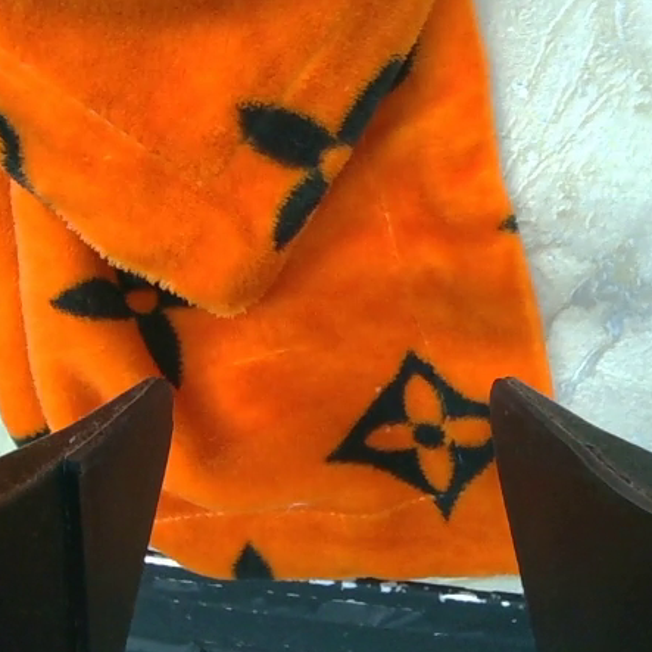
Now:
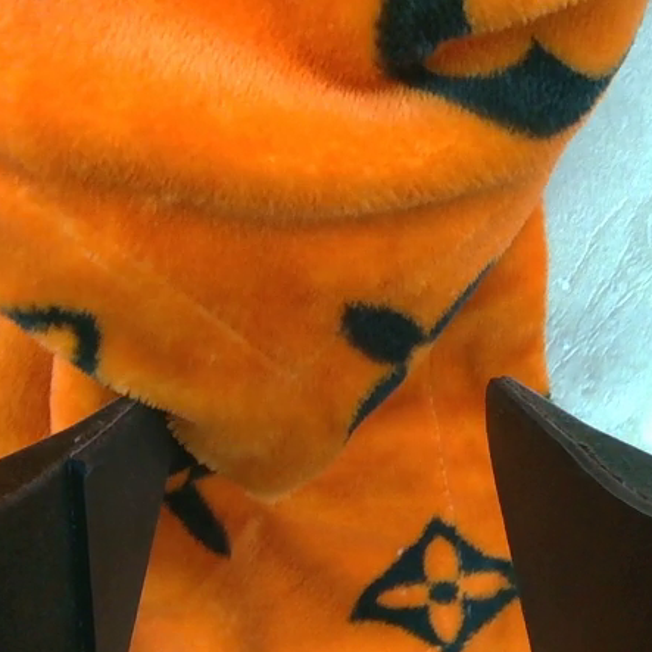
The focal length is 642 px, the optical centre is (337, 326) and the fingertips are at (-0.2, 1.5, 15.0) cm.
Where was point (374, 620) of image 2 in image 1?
[361, 462]
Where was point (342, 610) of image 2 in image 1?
[323, 446]
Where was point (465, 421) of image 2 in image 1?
[426, 249]
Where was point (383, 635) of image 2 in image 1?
[369, 476]
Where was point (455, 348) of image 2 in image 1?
[400, 168]
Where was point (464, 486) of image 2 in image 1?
[433, 319]
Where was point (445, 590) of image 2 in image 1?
[430, 434]
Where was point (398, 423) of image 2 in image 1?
[354, 247]
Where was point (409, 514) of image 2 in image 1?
[382, 347]
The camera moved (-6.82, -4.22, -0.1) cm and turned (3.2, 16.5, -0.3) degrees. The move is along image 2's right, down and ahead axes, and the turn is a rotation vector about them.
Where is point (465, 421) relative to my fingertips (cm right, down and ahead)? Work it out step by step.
Same point in image 1: (426, 249)
Lens distortion: small
With the camera's turn undone = (426, 249) rotated by (-3.2, -16.5, 0.3) degrees = (240, 285)
Disparity in x = 240 - 465 = -225 px
Pixels from centre = 240 - 337 = -97 px
Depth = (focal length * move right - pixels from centre * move ahead) / disparity = (642 * (-6.82) - (-97) * (-0.1)) / (-225) = (-4378.44 - 9.7) / (-225) = -4388.14 / (-225) = 19.5 cm
Right of the camera = (x - centre x) * depth / focal length = (465 - 337) * 19.5 / 642 = 3.9 cm
Down from the camera = (y - centre y) * depth / focal length = (421 - 326) * 19.5 / 642 = 2.9 cm
From the fingertips = (right, down, depth) - fingertips = (3.9, 2.9, 19.5) - (-0.2, 1.5, 15.0) = (4.1, 1.4, 4.5) cm
Is that point where the fingertips would close? no
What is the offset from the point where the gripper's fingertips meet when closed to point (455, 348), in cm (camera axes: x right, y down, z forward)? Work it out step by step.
Same point in image 1: (400, 168)
Lens distortion: small
With the camera's turn undone = (400, 168) rotated by (-3.2, -16.5, 0.3) degrees = (214, 204)
Disparity in x = 214 - 455 = -241 px
Pixels from centre = 214 - 337 = -123 px
Depth = (focal length * move right - pixels from centre * move ahead) / disparity = (642 * (-6.82) - (-123) * (-0.1)) / (-241) = (-4378.44 - 12.3) / (-241) = -4390.74 / (-241) = 18.2 cm
Right of the camera = (x - centre x) * depth / focal length = (455 - 337) * 18.2 / 642 = 3.3 cm
Down from the camera = (y - centre y) * depth / focal length = (348 - 326) * 18.2 / 642 = 0.6 cm
From the fingertips = (right, down, depth) - fingertips = (3.3, 0.6, 18.2) - (-0.2, 1.5, 15.0) = (3.5, -0.9, 3.2) cm
Is that point where the fingertips would close? no
